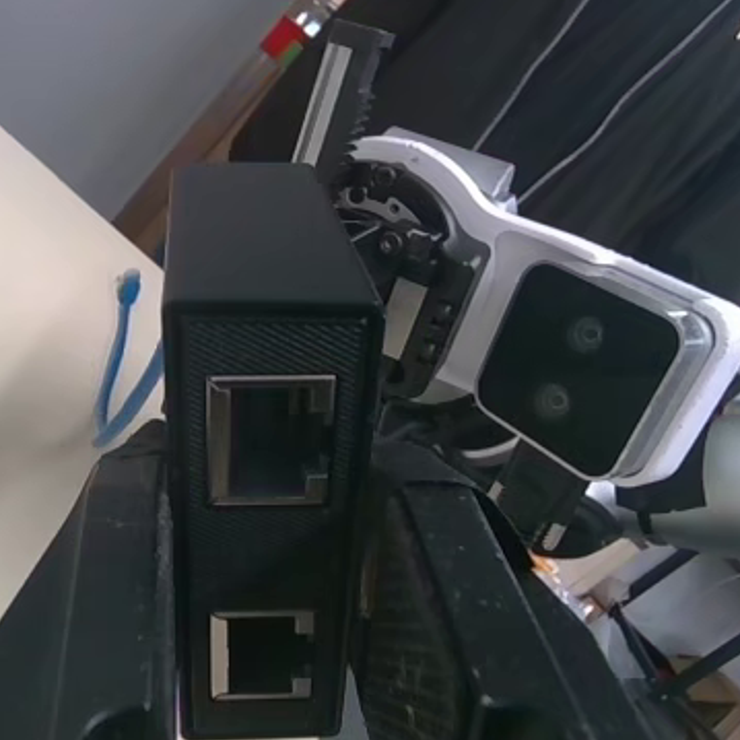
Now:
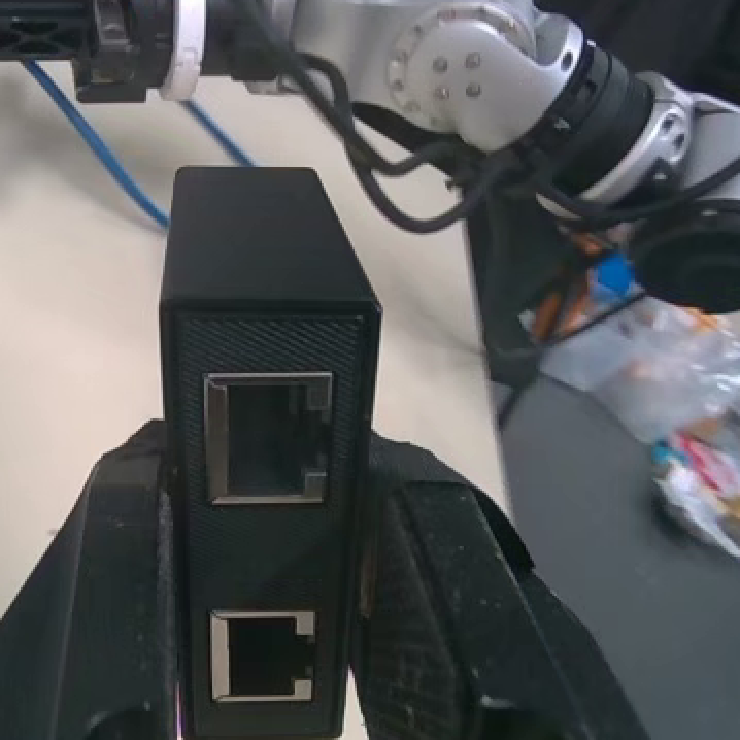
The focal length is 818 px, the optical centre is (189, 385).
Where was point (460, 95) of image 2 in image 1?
hidden
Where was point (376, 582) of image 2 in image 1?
on the gripper
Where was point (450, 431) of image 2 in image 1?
hidden
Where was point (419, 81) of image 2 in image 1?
hidden
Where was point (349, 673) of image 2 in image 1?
on the gripper
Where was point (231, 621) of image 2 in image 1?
moved
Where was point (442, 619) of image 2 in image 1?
on the gripper
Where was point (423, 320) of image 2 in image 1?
hidden
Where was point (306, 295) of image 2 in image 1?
on the gripper
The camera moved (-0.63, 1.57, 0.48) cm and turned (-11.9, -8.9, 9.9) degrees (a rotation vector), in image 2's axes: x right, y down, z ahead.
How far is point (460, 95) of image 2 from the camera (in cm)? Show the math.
Match in image 1: hidden, so can't triangulate
Depth ≈ 30.6 cm
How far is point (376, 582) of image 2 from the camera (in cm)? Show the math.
Match in image 1: it moves with the camera, so can't triangulate
Depth ≈ 7.8 cm
